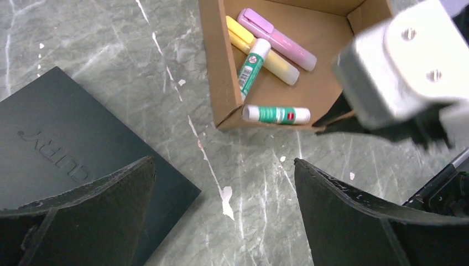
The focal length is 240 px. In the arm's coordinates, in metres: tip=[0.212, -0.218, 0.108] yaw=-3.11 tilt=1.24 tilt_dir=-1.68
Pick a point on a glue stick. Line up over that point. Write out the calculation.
Glue stick: pixel (261, 48)
Where the gripper would land: (189, 180)
Error right in the picture ≈ 0.061 m
Error up in the picture ≈ 0.144 m
Picture right, in the arm's axes = (cos(yaw), sin(yaw)) = (cos(-3.11), sin(-3.11)) = (-1.000, -0.032)
Picture up, in the arm's axes = (-sin(yaw), cos(yaw)) = (0.032, -1.000)
Move = error right × picture right + error up × picture up = 0.061 × (-1.000, -0.032) + 0.144 × (0.032, -1.000) = (-0.056, -0.146) m
New position = tip + move = (0.212, -0.218) + (-0.056, -0.146) = (0.156, -0.364) m
Length of the move = √((-0.056)² + (-0.146)²) = 0.156 m
Lined up before moving (within 0.02 m)? 0.156 ≥ 0.02, so no
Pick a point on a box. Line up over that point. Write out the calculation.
Box: pixel (319, 23)
Where the gripper would land: (189, 180)
Error right in the picture ≈ 0.176 m
Error up in the picture ≈ 0.242 m
Picture right, in the arm's axes = (cos(yaw), sin(yaw)) = (cos(-3.11), sin(-3.11)) = (-1.000, -0.032)
Picture up, in the arm's axes = (-sin(yaw), cos(yaw)) = (0.032, -1.000)
Move = error right × picture right + error up × picture up = 0.176 × (-1.000, -0.032) + 0.242 × (0.032, -1.000) = (-0.168, -0.248) m
New position = tip + move = (0.212, -0.218) + (-0.168, -0.248) = (0.044, -0.466) m
Length of the move = √((-0.168)² + (-0.248)²) = 0.300 m
Lined up before moving (within 0.02 m)? 0.300 ≥ 0.02, so no
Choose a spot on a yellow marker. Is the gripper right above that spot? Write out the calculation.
Yellow marker: pixel (277, 66)
Where the gripper would land: (189, 180)
Error right in the picture ≈ 0.090 m
Error up in the picture ≈ 0.137 m
Picture right, in the arm's axes = (cos(yaw), sin(yaw)) = (cos(-3.11), sin(-3.11)) = (-1.000, -0.032)
Picture up, in the arm's axes = (-sin(yaw), cos(yaw)) = (0.032, -1.000)
Move = error right × picture right + error up × picture up = 0.090 × (-1.000, -0.032) + 0.137 × (0.032, -1.000) = (-0.086, -0.140) m
New position = tip + move = (0.212, -0.218) + (-0.086, -0.140) = (0.126, -0.358) m
Length of the move = √((-0.086)² + (-0.140)²) = 0.164 m
Lined up (within 0.02 m)? 0.164 ≥ 0.02, so no
